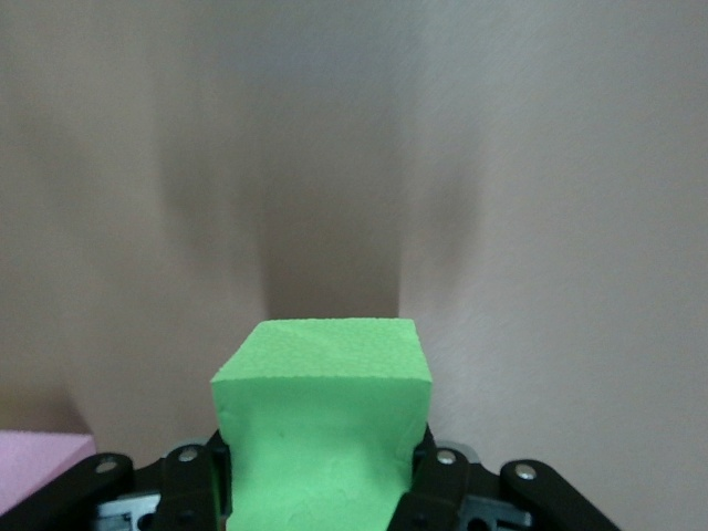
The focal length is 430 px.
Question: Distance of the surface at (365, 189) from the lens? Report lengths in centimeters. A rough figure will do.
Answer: 19 cm

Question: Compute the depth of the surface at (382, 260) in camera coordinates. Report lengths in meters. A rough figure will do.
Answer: 0.20 m

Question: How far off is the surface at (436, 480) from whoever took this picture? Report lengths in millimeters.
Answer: 104 mm

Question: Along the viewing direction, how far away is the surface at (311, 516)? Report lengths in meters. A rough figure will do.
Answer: 0.12 m

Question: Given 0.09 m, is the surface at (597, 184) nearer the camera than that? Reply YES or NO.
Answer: NO

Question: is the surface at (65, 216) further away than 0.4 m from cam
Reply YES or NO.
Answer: NO

